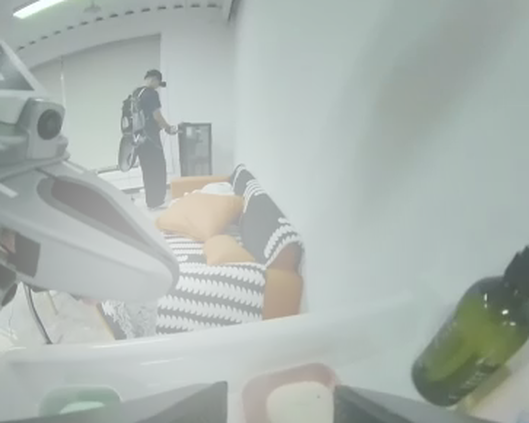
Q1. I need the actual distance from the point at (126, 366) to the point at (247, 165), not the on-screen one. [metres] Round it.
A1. The distance is about 1.8 metres.

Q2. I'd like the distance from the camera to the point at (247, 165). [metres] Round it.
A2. It's about 1.9 metres away.

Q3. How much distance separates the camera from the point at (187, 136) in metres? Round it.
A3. 2.8 metres or so.

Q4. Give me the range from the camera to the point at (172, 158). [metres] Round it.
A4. Around 3.1 metres.

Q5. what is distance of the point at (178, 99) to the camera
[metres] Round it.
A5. It's roughly 3.1 metres from the lens.

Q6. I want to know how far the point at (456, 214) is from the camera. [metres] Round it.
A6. Somewhere near 0.2 metres.

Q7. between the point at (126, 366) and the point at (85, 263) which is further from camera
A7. It would be the point at (126, 366).

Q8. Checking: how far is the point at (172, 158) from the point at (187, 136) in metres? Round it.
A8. I get 0.5 metres.

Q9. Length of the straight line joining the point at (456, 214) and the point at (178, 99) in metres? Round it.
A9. Estimated: 3.7 metres.

